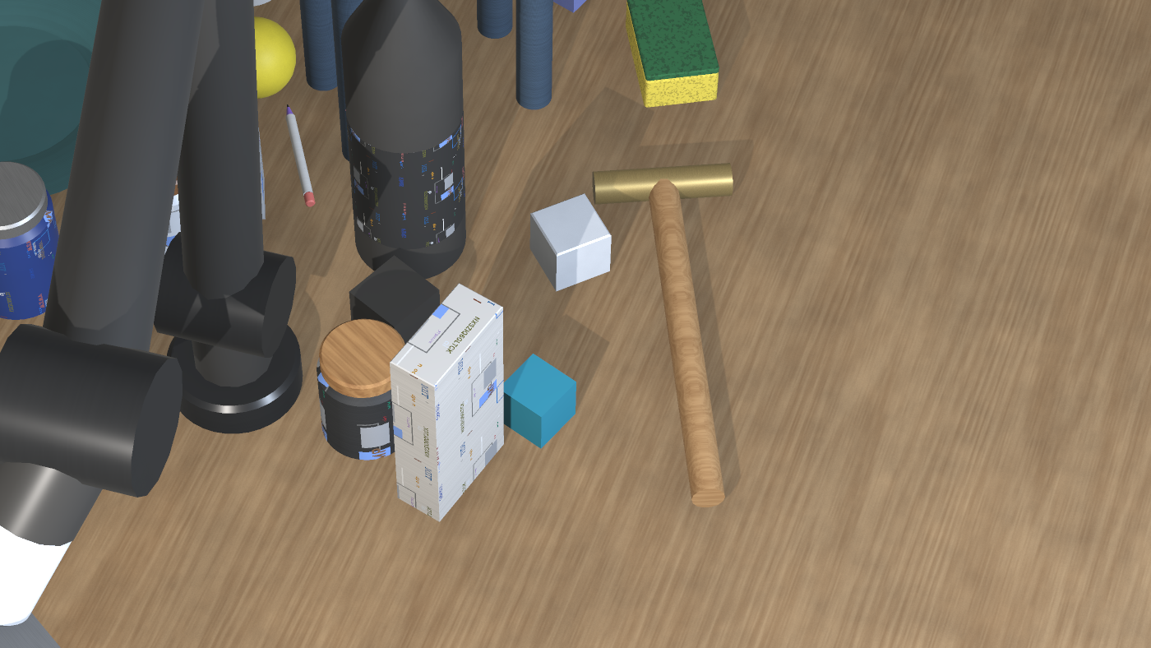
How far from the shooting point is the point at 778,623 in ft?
6.919

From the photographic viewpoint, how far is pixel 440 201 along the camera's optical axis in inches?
87.60

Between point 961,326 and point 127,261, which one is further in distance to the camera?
point 961,326

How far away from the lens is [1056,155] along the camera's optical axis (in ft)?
7.800

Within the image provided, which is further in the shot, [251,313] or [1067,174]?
[1067,174]

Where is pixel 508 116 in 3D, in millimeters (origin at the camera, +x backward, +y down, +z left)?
(-2393, -170, 55)

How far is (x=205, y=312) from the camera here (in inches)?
82.92

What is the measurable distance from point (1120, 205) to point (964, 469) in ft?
0.968

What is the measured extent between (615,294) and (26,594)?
0.792 meters

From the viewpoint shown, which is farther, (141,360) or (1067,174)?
(1067,174)

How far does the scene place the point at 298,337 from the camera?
2.255m

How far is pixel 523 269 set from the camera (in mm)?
2299

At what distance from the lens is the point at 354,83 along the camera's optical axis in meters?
2.126

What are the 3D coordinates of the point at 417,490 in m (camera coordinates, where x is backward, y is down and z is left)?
(-2.141, 0.122, 0.116)

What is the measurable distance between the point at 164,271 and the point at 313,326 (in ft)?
0.603

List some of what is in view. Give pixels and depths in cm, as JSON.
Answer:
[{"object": "hammer", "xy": [679, 300], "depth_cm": 225.1}]

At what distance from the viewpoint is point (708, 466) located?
7.083 feet

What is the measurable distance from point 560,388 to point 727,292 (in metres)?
0.185
